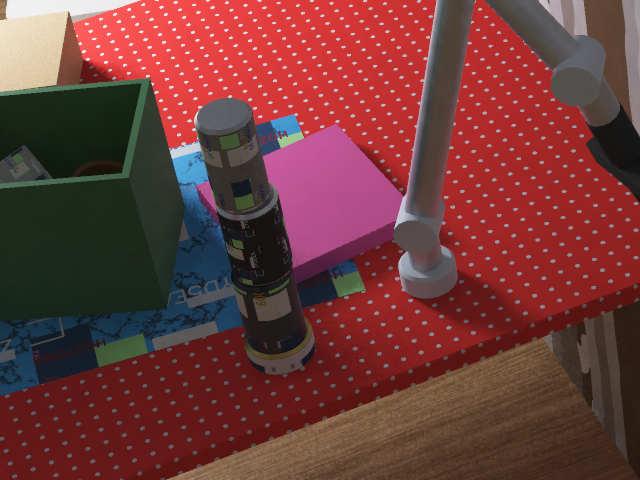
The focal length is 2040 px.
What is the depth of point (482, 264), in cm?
257.9
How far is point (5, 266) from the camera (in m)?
2.581
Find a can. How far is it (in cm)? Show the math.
Location: (257, 242)
Endpoints: (225, 244), (285, 229)
Size in pixels = √((285 - 225)² + (244 - 229)²) = 62 px
Actual size ≈ 7.2 cm
Depth = focal length · actual size / size in pixels = 2040 · 7.2 / 62 = 236.9 cm
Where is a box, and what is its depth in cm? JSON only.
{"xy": [327, 200], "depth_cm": 268.1}
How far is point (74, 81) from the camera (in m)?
2.989
